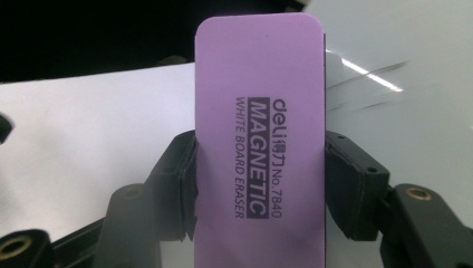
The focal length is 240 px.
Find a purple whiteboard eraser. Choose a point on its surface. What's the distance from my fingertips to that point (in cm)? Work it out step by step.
Where the fingertips would meet: at (255, 147), depth ≈ 11.2 cm
Purple whiteboard eraser: at (260, 84), depth ≈ 8.8 cm
Ahead = object depth − fingertip depth = 8.8 − 11.2 = -2.4 cm
Right of the fingertips ≈ 0.0 cm
Down from the fingertips ≈ -2.4 cm
Total distance = √(ahead² + right² + down²) = √((-2.4)² + 0.0² + (-2.4)²) = 3.4 cm
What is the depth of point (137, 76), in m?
0.402
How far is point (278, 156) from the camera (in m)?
0.087
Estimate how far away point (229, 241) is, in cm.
8.8
